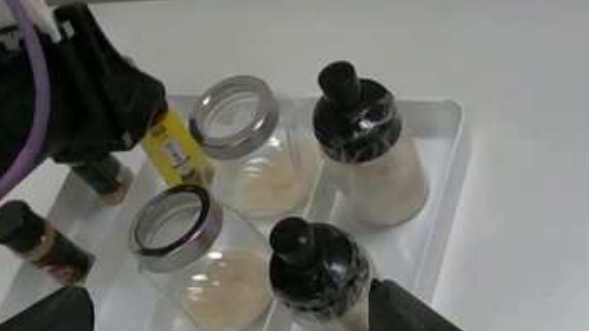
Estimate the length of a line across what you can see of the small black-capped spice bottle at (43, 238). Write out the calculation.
Real size ≈ 3.7 cm
Edge pixels: (29, 262), (52, 225)
Size in pixels = √((52 − 29)² + (262 − 225)²) = 44 px
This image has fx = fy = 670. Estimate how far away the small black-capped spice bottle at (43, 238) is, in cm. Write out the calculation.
Depth = focal length × real size / size in pixels = 670 × 3.7 / 44 = 56.3 cm
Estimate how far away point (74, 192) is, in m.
0.654
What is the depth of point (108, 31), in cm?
80.2
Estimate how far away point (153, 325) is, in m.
0.545
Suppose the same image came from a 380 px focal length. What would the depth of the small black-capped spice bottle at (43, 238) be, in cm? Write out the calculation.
Depth = focal length × real size / size in pixels = 380 × 3.7 / 44 = 32.0 cm
